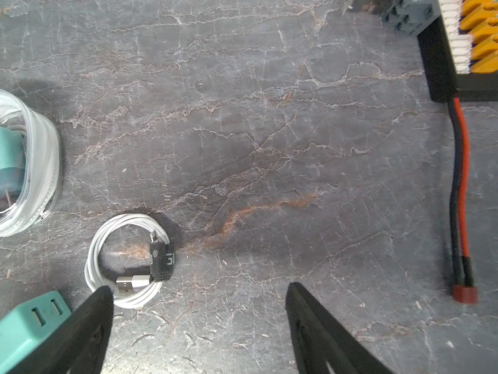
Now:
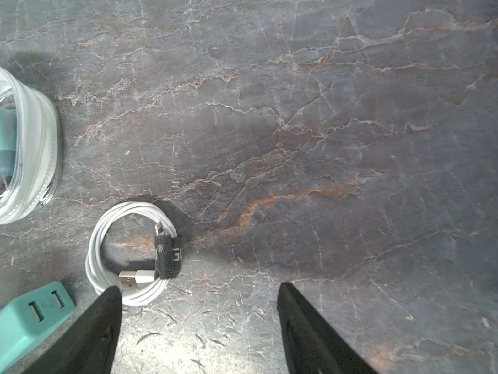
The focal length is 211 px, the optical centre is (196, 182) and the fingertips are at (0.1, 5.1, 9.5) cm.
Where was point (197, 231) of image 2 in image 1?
[187, 239]
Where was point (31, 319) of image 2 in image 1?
[35, 323]
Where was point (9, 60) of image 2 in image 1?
[13, 86]
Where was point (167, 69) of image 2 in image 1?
[160, 99]
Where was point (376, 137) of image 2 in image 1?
[329, 158]
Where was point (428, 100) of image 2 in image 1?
[366, 130]
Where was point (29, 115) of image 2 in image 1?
[37, 137]
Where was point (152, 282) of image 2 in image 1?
[147, 286]
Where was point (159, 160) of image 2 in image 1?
[152, 177]
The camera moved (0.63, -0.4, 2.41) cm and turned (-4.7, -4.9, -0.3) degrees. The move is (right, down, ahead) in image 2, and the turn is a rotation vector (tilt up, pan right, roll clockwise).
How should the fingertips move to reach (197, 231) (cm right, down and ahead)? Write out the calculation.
Same point in image 1: (187, 239)
Lens distortion: small, but non-square pixels can throw off triangulation
Depth ≈ 15.2 cm
Right of the camera ≈ 0.0 cm
Down from the camera ≈ 3.3 cm
Offset = (right, down, depth) − fingertips = (0.0, 3.3, 15.2) − (0.1, 5.1, 9.5) = (-0.1, -1.8, 5.7) cm
Between the fingers? no
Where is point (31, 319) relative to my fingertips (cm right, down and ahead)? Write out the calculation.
Same point in image 1: (35, 323)
Lens distortion: small
Corrected for the turn = (35, 323) rotated by (4.7, 4.9, 0.3) degrees = (68, 292)
Disparity in x = 68 − 31 = 37 px
Pixels from centre = 68 − 196 = -128 px
Depth = (focal length × move right − pixels from centre × move ahead) / disparity = (211 × 0.63 − (-128) × 2.41) / 37 = (132.93 − (-308.48)) / 37 = 441.41 / 37 = 11.9 cm
Right of the camera ≈ -9.3 cm
Down from the camera ≈ 7.2 cm
Offset = (right, down, depth) − fingertips = (-9.3, 7.2, 11.9) − (0.1, 5.1, 9.5) = (-9.4, 2.1, 2.4) cm
Between the fingers? no
